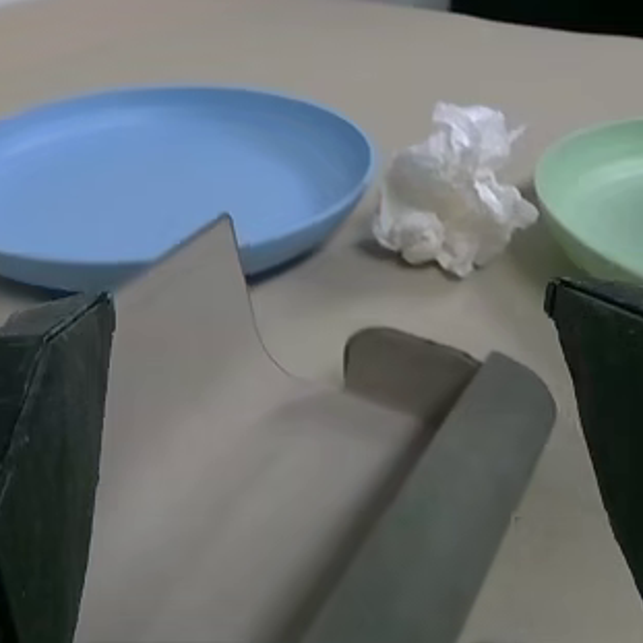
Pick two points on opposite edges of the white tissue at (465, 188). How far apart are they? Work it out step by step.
True size ≈ 6.1 cm
Edge pixels: (407, 262), (512, 131)
Apparent size = √((512 − 407)² + (262 − 131)²) = 168 px
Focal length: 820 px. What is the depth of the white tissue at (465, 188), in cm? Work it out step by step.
Distance from the camera = focal length × true size ÷ apparent size = 820 × 6.1 ÷ 168 = 29.8 cm
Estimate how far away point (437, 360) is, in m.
0.214
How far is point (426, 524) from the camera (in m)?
0.160
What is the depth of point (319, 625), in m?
0.142
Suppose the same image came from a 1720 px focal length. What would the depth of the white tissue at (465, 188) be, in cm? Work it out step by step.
Distance from the camera = focal length × true size ÷ apparent size = 1720 × 6.1 ÷ 168 = 62.5 cm
